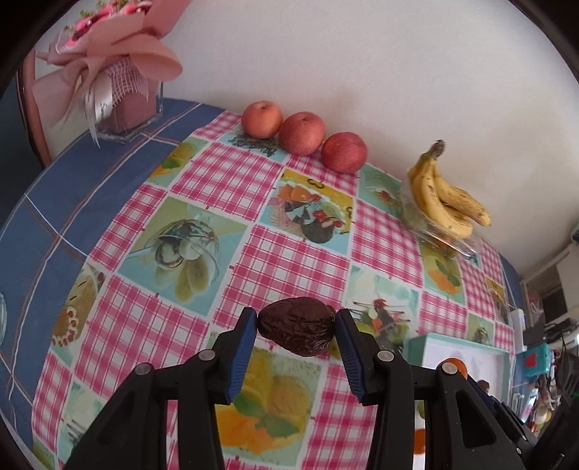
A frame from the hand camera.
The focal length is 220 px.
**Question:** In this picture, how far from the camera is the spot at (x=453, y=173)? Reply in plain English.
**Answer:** I'd say 34.3 centimeters.

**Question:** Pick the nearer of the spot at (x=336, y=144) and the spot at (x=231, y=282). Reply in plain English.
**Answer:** The spot at (x=231, y=282), it seems.

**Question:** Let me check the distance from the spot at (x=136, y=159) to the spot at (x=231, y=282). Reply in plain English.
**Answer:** Around 24.3 centimeters.

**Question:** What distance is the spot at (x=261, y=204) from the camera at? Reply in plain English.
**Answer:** The depth is 25.9 centimeters.

